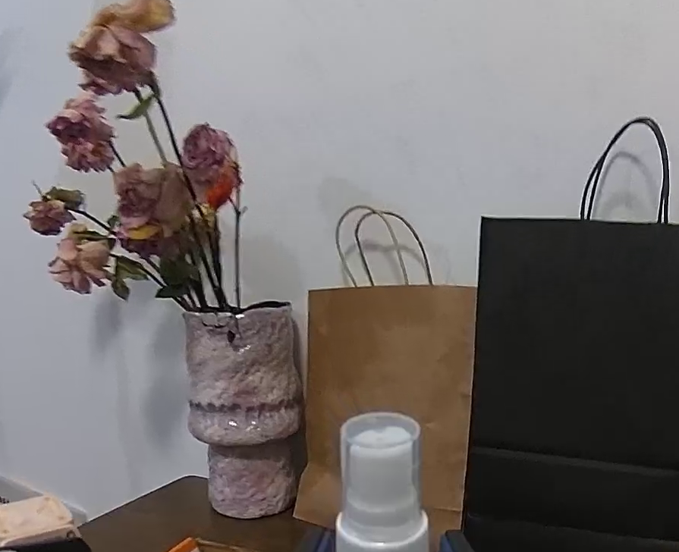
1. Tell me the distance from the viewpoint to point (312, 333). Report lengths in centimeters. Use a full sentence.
Measured from the camera, point (312, 333) is 63.2 cm away.
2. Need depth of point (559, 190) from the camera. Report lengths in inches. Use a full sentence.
Looking through the camera, point (559, 190) is about 20.9 in away.
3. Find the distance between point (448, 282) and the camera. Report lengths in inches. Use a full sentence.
Seen from the camera, point (448, 282) lies at a depth of 23.1 in.
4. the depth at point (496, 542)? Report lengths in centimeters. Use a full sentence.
Point (496, 542) appears at a camera distance of 44.2 cm.
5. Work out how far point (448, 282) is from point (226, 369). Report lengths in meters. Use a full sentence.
The 3D distance between point (448, 282) and point (226, 369) comes to 0.250 m.
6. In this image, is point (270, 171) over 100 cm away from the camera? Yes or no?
no
